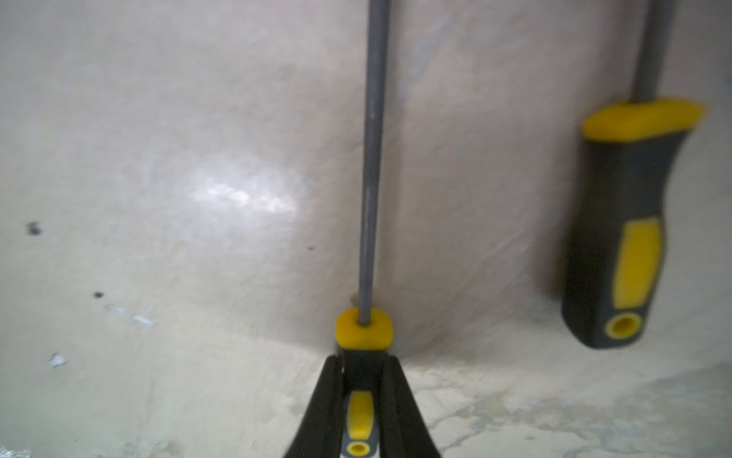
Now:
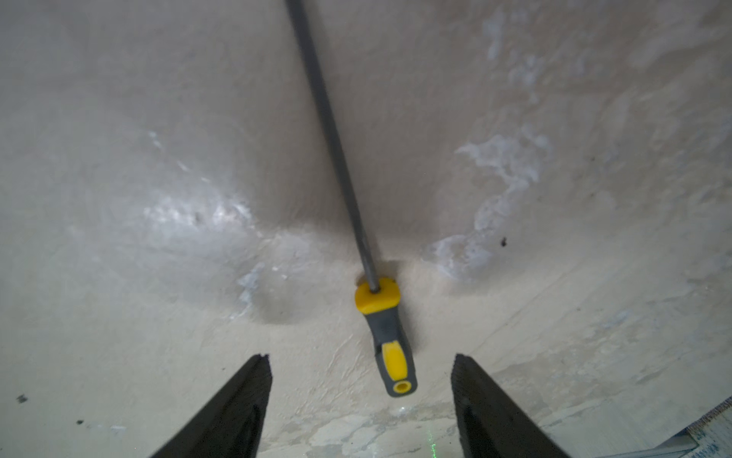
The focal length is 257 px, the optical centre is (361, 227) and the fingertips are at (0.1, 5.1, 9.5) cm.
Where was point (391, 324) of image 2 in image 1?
[657, 181]
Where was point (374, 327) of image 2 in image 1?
[626, 176]
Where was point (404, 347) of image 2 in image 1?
[662, 238]
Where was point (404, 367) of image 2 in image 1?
[645, 283]
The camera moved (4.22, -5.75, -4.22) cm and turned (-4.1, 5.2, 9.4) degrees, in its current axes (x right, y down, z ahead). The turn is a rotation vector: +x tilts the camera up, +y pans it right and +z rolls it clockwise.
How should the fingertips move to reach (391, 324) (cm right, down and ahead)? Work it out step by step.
In image 1: (657, 181)
Lens distortion: small
Without the rotation = (657, 181) rotated by (4.1, -5.2, -9.4) degrees = (601, 124)
Disparity in x = 601 - 391 = 210 px
Pixels from centre = 601 - 361 = 240 px
Depth = (focal length · move right - pixels from centre · move ahead) / disparity = (257 · 4.22 - 240 · (-4.22)) / 210 = (1084.54 - (-1012.8)) / 210 = 2097.34 / 210 = 10.0 cm
Right of the camera ≈ 1.1 cm
Down from the camera ≈ 3.5 cm
Offset = (right, down, depth) - fingertips = (1.1, 3.5, 10.0) - (0.1, 5.1, 9.5) = (1.0, -1.6, 0.5) cm
Between the fingers? maybe
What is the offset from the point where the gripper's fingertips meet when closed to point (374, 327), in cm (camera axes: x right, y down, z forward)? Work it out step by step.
In image 1: (626, 176)
Lens distortion: small
Without the rotation = (626, 176) rotated by (4.1, -5.2, -9.4) degrees = (575, 123)
Disparity in y = 123 - 327 = -204 px
Pixels from centre = 123 - 227 = -104 px
Depth = (focal length · move down - pixels from centre · move ahead) / disparity = (257 · (-5.75) - (-104) · (-4.22)) / (-204) = (-1477.75 - 438.88) / (-204) = -1916.63 / (-204) = 9.4 cm
Right of the camera ≈ 0.5 cm
Down from the camera ≈ 3.4 cm
Offset = (right, down, depth) - fingertips = (0.5, 3.4, 9.4) - (0.1, 5.1, 9.5) = (0.4, -1.7, -0.1) cm
Between the fingers? maybe
